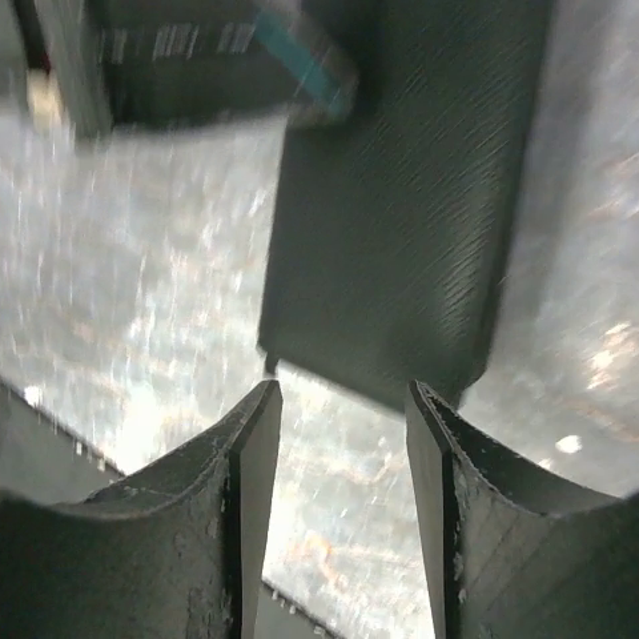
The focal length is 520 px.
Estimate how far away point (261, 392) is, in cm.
13.4
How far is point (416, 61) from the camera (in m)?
0.18
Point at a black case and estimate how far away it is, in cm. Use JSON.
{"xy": [396, 203], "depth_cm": 19.5}
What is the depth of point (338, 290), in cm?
21.1
